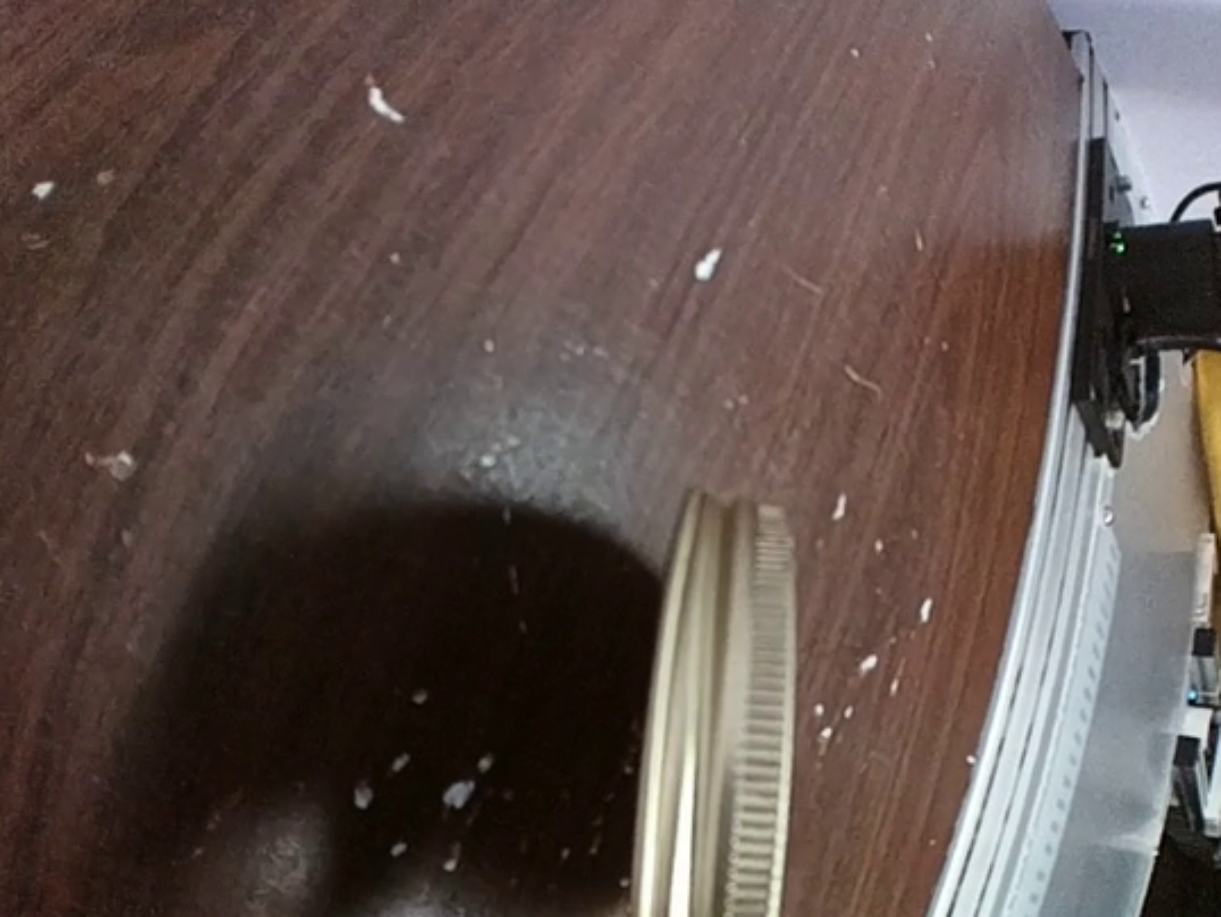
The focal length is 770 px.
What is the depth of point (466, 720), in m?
0.108
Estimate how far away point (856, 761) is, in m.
0.185
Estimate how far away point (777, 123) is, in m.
0.153
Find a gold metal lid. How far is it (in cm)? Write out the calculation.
Position in the image: (720, 713)
Endpoints: (642, 787), (789, 799)
Apparent size = sqrt((789 - 642)^2 + (799 - 787)^2) = 147 px
True size ≈ 1.2 cm
Depth = focal length * true size / apparent size = 770 * 1.2 / 147 = 6.3 cm
